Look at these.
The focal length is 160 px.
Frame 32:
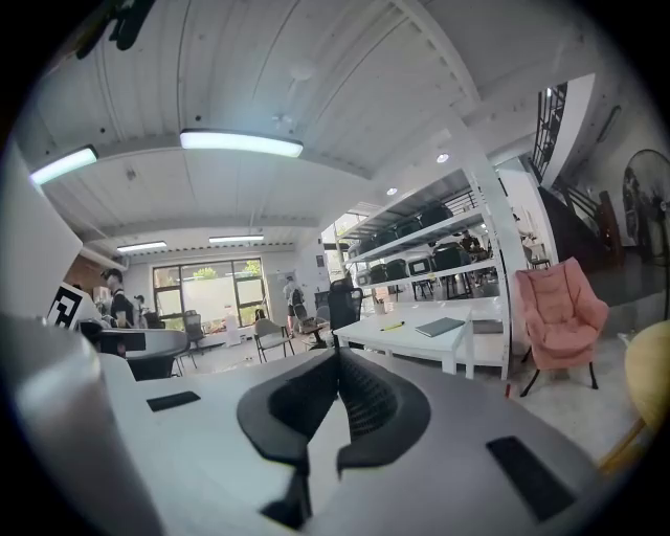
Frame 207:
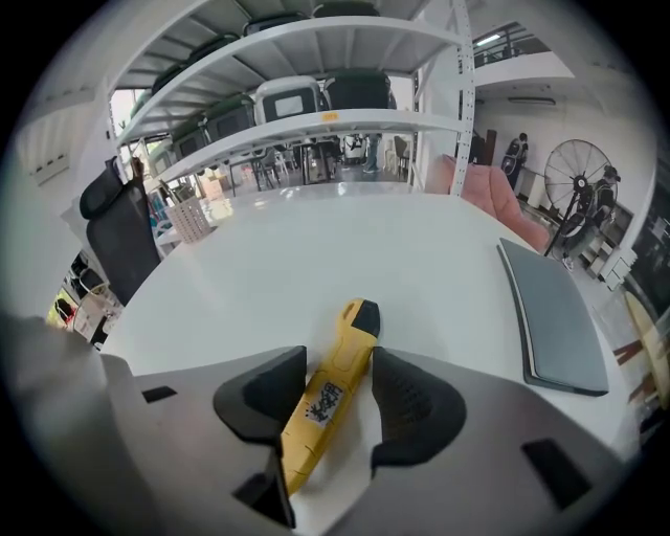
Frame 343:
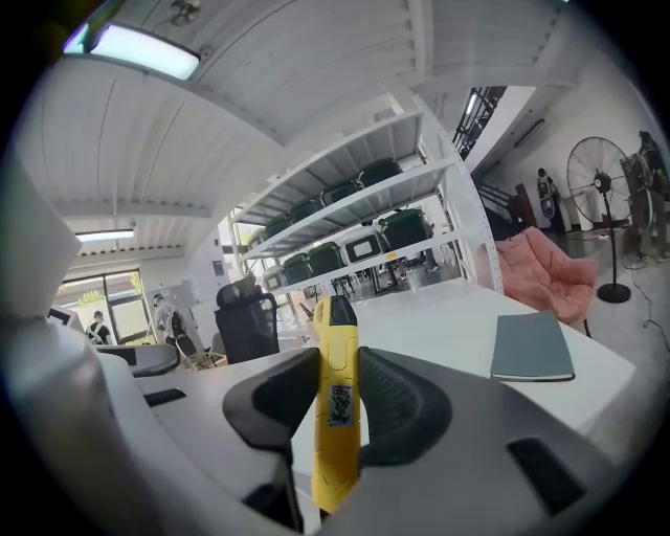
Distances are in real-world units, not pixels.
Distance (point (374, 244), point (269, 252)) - 4 feet.
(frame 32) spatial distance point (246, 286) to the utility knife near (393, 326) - 17 feet.
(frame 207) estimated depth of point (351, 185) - 4 feet.
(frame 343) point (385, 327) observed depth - 2 feet.
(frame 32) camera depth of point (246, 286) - 16 feet.
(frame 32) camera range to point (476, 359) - 3 feet.
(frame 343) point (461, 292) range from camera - 3 feet.
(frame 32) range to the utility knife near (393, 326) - 3 feet.
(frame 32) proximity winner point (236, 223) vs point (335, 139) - Point (335, 139).
